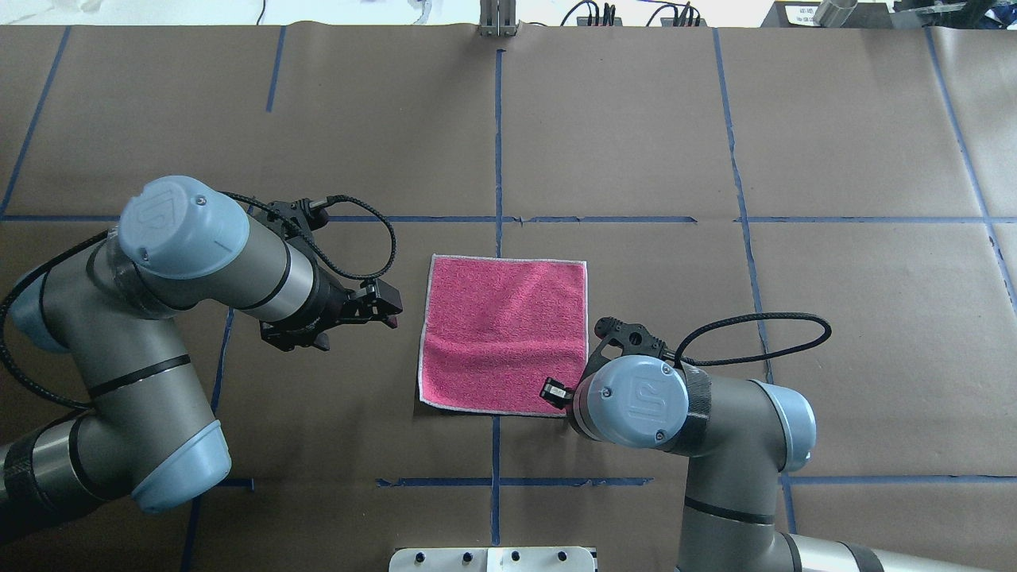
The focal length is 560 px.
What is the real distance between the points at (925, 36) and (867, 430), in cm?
76.1
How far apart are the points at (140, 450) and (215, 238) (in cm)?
17.8
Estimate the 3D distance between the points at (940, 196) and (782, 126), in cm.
27.5
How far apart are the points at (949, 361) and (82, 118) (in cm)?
144.7
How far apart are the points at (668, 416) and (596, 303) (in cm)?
40.3
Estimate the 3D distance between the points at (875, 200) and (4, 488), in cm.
113.3
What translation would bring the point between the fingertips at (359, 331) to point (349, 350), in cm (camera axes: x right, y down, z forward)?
-4.8, 3.9, 12.6
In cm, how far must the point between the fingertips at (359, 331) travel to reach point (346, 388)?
14.3
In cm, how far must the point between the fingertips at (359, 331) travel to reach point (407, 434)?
17.8
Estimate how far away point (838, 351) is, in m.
0.825
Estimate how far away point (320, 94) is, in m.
0.977
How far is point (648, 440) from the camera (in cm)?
45.0
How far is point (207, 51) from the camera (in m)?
1.019
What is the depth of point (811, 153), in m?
0.942
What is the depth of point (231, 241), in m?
0.419
